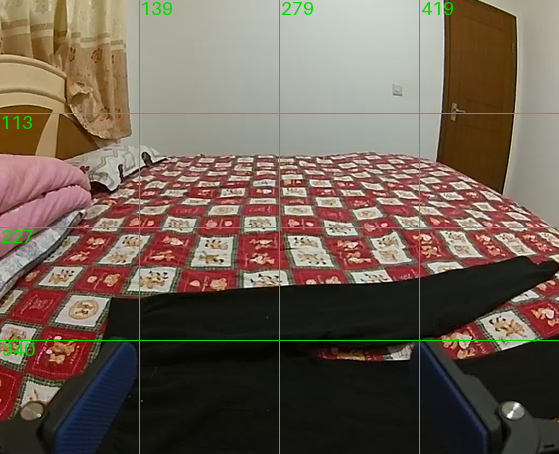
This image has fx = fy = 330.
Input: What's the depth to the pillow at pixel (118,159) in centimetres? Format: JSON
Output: {"value_cm": 113.2}
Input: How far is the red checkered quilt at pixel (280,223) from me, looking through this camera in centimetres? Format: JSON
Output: {"value_cm": 77.9}
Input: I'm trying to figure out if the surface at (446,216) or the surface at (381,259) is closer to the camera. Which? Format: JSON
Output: {"value": "surface at (381,259)"}
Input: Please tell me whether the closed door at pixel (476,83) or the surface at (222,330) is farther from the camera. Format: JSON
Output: {"value": "closed door at pixel (476,83)"}
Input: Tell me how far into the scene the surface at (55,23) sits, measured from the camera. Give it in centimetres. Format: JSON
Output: {"value_cm": 99.2}
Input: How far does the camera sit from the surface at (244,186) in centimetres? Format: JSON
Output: {"value_cm": 107.7}
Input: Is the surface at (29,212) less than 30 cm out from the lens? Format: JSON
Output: {"value": false}
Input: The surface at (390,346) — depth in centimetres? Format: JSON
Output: {"value_cm": 39.9}
